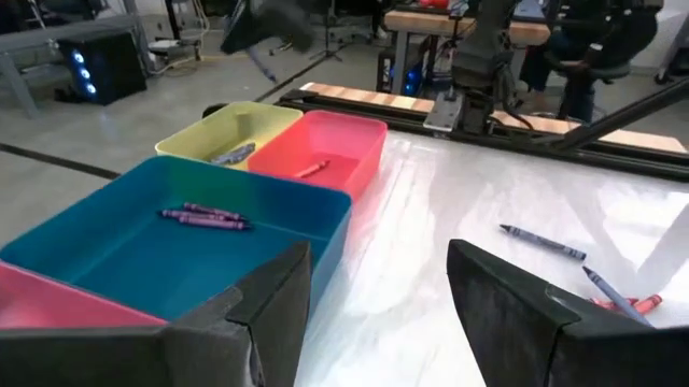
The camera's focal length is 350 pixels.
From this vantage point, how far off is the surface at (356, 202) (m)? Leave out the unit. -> 0.476
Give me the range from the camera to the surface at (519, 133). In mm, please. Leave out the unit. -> 608
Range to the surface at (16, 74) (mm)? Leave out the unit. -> 2387
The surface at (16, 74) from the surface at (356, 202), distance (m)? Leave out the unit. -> 3.106
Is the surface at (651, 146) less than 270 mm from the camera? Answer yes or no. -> No.
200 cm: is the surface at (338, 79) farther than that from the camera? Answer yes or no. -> Yes.
